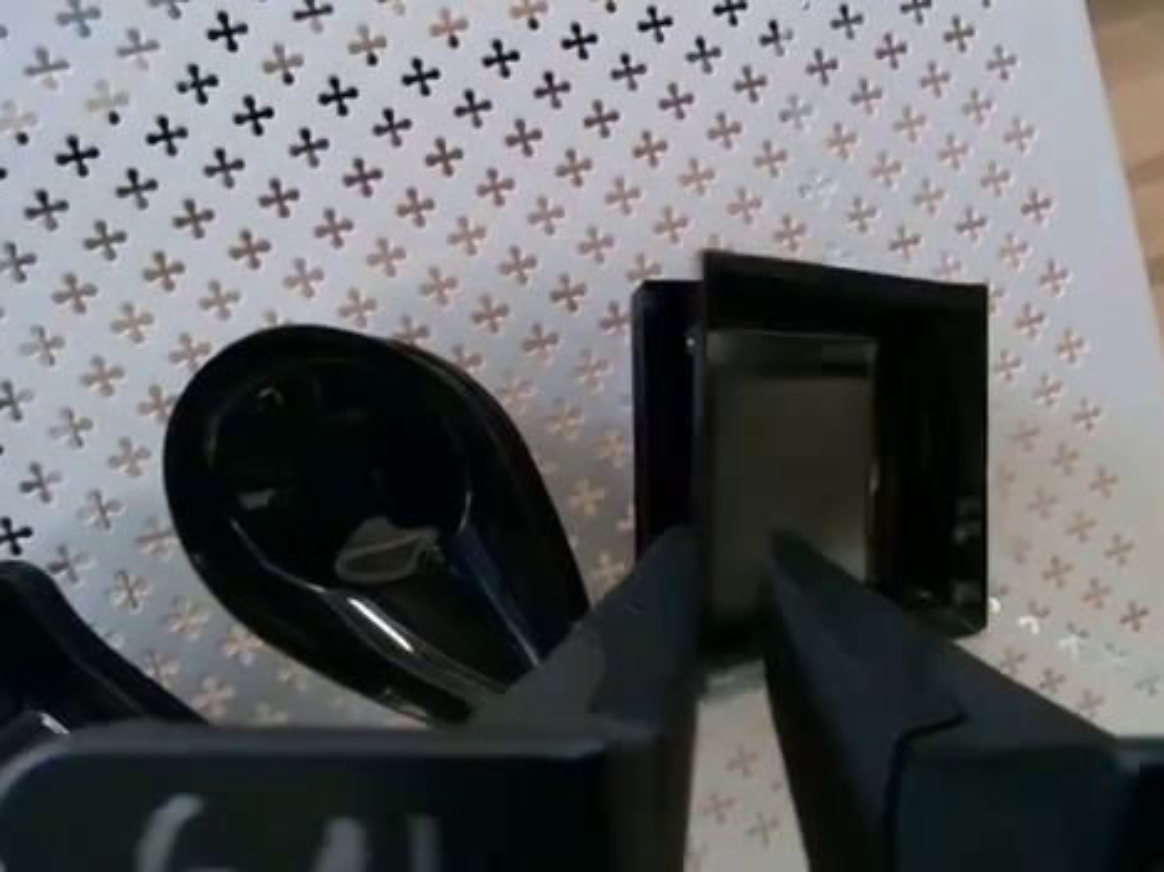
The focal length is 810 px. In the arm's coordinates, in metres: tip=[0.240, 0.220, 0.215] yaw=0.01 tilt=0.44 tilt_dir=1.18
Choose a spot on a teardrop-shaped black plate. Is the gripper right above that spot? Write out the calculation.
Teardrop-shaped black plate: pixel (367, 538)
Where the gripper would land: (670, 540)
Gap right in the picture ≈ -0.055 m
Gap up in the picture ≈ 0.004 m
Picture right, in the arm's axes = (cos(yaw), sin(yaw)) = (cos(0.01), sin(0.01)) = (1.000, 0.010)
Picture up, in the arm's axes = (-sin(yaw), cos(yaw)) = (-0.010, 1.000)
Move = gap right × picture right + gap up × picture up = -0.055 × (1.000, 0.010) + 0.004 × (-0.010, 1.000) = (-0.055, 0.003) m
New position = tip + move = (0.240, 0.220) + (-0.055, 0.003) = (0.185, 0.223) m
Length of the move = √((-0.055)² + 0.003²) = 0.055 m
Lined up (within 0.02 m)? 0.055 ≥ 0.02, so no
